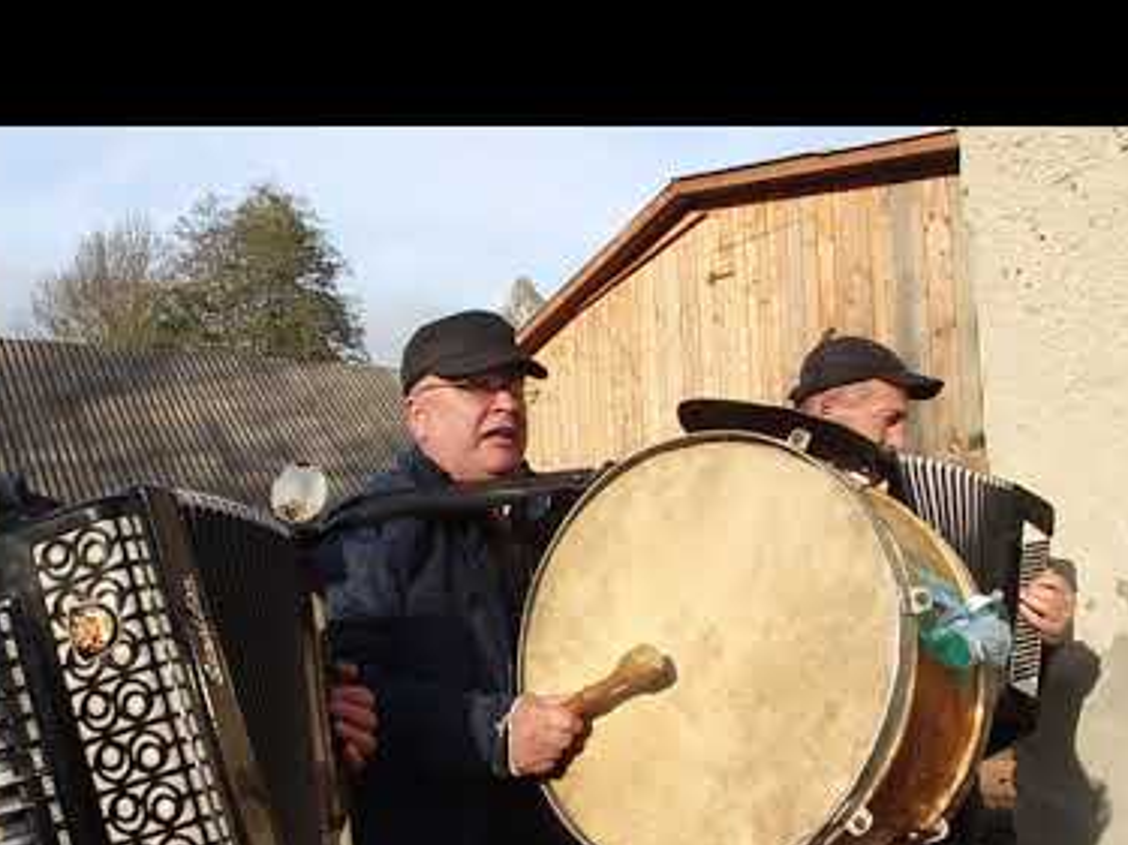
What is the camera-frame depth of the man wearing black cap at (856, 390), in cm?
287.5
